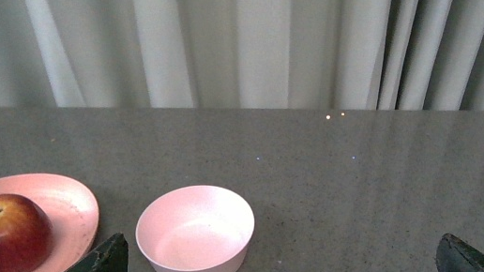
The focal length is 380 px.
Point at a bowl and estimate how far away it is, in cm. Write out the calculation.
Location: (193, 233)
Edge pixels: (136, 237), (250, 237)
Size in pixels = 250 − 136 = 114 px
True size ≈ 11.8 cm
Distance = focal length × true size / size in pixels = 380 × 11.8 / 114 = 39.3 cm
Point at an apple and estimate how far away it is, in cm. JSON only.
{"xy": [14, 242], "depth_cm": 35.8}
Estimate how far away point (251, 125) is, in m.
0.675
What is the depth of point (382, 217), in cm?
46.0
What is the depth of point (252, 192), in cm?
50.3
